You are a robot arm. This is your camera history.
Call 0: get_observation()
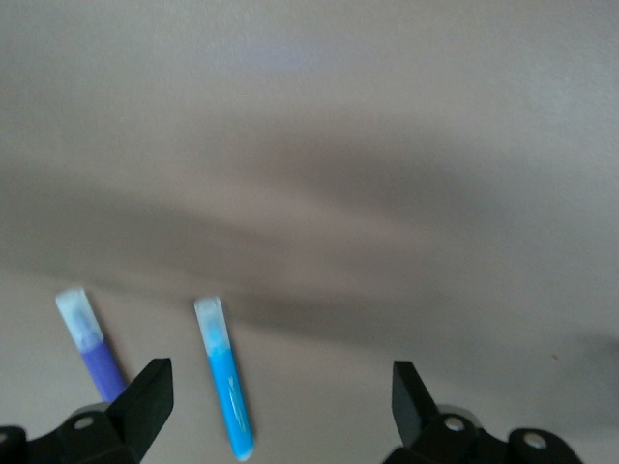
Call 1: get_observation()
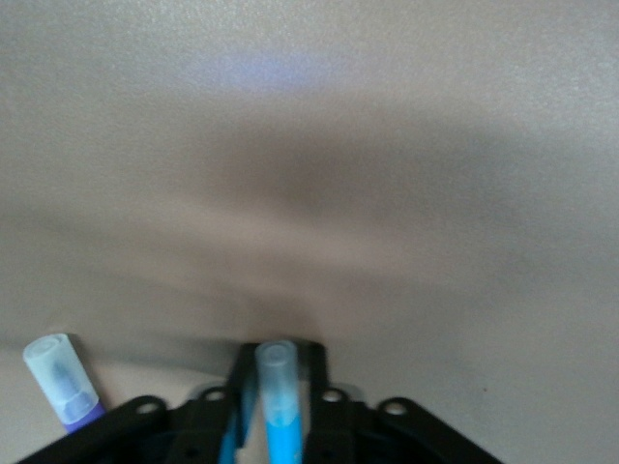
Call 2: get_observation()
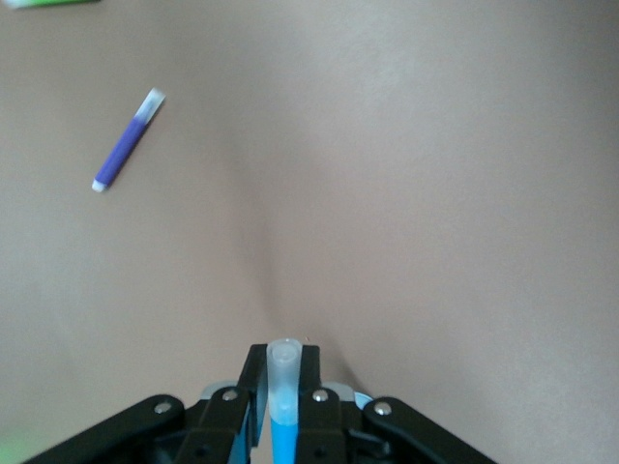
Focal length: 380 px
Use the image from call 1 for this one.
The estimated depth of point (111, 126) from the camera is 120 millimetres.
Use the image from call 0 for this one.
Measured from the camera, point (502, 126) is 188 millimetres away.
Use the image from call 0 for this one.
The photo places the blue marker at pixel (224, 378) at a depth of 241 millimetres.
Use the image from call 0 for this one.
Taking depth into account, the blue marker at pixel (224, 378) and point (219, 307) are 51 millimetres apart.
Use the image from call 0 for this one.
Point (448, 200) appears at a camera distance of 204 millimetres.
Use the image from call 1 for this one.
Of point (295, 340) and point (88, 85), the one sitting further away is point (295, 340).
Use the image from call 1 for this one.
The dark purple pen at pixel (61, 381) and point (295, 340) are 96 millimetres apart.
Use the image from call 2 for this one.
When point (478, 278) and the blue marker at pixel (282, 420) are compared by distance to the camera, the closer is the blue marker at pixel (282, 420).
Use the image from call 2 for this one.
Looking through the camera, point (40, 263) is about 468 millimetres away.
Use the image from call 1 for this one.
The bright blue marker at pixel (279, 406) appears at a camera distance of 143 millimetres.
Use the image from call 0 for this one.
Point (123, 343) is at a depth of 240 millimetres.
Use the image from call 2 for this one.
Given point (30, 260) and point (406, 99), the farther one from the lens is point (30, 260).
